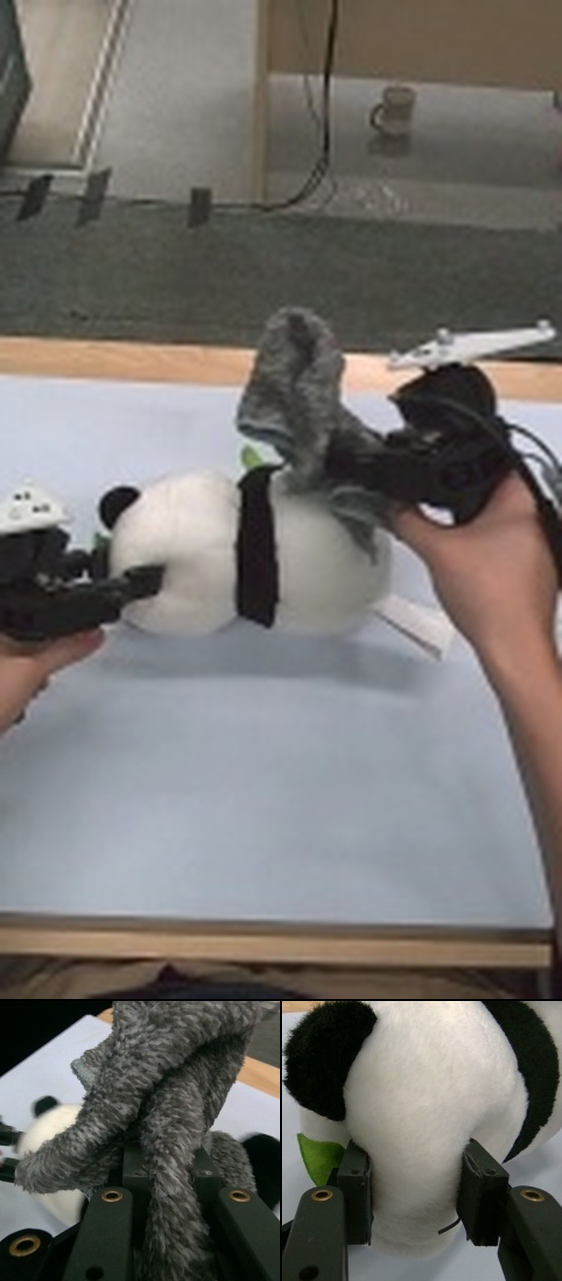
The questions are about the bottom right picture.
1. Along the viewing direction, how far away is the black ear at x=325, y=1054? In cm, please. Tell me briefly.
Roughly 9.1 cm from the viewpoint.
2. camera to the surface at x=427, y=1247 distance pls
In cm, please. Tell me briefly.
Looks like 11.8 cm.
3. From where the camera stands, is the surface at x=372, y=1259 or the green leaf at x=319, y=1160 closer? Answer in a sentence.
That's the green leaf at x=319, y=1160.
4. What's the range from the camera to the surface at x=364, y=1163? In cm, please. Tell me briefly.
Roughly 8.0 cm.
